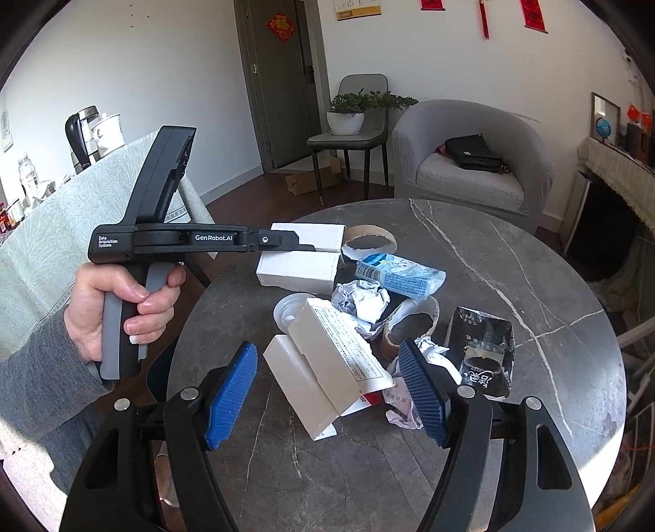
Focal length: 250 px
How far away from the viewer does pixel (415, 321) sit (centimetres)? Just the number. 20.5
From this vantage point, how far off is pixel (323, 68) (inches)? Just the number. 52.7
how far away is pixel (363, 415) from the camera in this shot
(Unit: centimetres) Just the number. 15.1
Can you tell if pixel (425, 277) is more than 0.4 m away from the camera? No.
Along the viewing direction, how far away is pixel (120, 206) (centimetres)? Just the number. 46.7
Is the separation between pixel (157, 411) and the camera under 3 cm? No.
